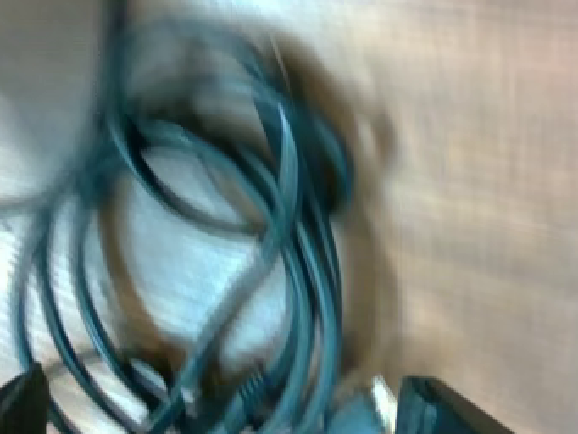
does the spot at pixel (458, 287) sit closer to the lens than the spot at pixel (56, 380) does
Yes
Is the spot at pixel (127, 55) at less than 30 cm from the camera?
Yes
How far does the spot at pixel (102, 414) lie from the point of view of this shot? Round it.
24 cm
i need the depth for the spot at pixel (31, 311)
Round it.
24 cm
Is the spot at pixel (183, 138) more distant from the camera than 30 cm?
No
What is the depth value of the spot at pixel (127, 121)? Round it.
18 cm
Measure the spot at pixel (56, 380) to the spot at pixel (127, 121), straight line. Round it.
14 cm
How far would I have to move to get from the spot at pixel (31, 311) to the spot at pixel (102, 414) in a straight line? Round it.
6 cm
